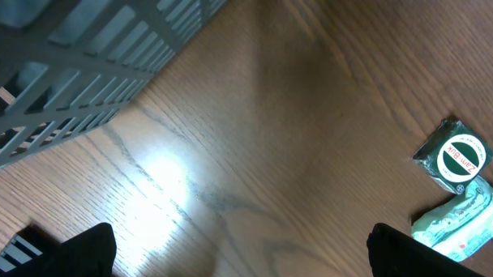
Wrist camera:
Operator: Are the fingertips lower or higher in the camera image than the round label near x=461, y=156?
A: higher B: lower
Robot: B
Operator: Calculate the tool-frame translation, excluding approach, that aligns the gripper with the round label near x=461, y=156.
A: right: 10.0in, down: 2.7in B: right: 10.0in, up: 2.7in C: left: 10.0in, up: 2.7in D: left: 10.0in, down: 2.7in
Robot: A
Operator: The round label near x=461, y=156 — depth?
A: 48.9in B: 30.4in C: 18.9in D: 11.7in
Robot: D
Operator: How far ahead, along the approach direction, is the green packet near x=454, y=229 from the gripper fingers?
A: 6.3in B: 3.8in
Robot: A
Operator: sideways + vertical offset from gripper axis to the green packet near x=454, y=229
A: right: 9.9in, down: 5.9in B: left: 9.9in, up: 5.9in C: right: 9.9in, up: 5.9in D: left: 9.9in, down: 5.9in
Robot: A
